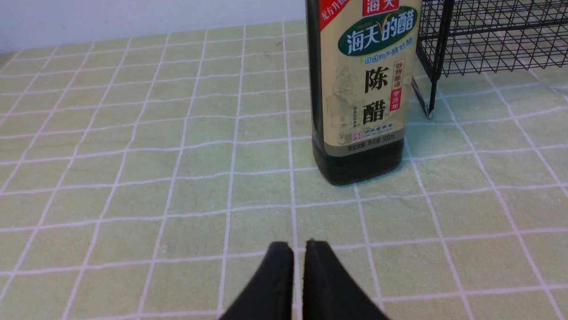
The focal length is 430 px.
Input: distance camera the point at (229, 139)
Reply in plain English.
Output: I'd say 381 mm.
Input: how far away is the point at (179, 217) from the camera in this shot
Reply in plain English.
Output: 316 mm from the camera.
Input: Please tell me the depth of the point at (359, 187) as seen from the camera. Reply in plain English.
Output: About 324 mm from the camera.
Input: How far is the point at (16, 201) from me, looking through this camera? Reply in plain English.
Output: I'd estimate 341 mm.
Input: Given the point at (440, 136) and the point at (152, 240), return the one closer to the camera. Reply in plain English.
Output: The point at (152, 240) is in front.
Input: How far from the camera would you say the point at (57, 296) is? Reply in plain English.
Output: It's about 273 mm away.
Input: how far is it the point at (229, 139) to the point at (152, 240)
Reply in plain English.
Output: Approximately 118 mm.
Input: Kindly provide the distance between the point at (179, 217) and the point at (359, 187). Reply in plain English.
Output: It's about 136 mm.
